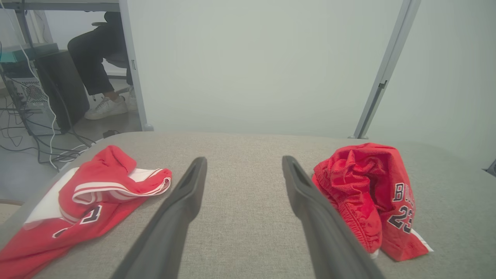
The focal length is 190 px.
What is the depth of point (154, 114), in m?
0.827
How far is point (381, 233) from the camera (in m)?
0.238
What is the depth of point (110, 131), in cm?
108.8
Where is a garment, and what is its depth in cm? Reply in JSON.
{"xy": [360, 179], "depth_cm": 27.7}
